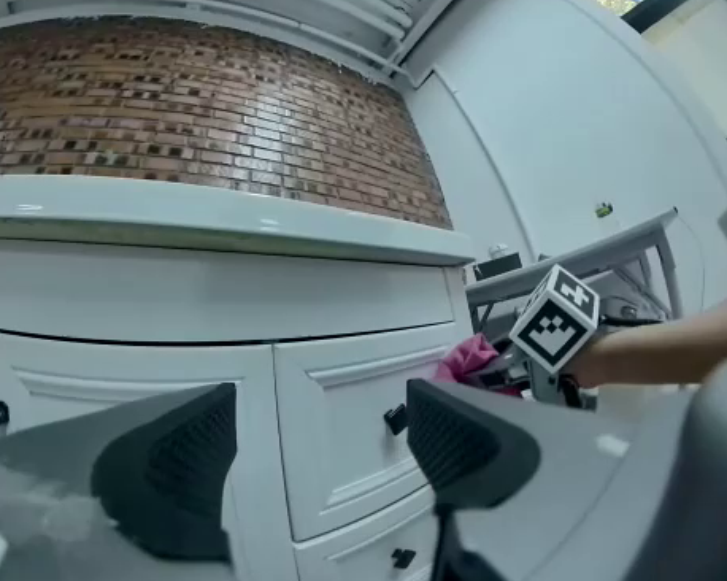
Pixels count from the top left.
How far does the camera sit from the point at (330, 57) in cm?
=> About 118.7 centimeters.
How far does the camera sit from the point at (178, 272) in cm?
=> About 18.5 centimeters.
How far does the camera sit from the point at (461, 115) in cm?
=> About 122.9 centimeters.
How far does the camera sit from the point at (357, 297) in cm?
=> About 30.0 centimeters.
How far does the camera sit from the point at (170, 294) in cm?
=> About 17.8 centimeters.
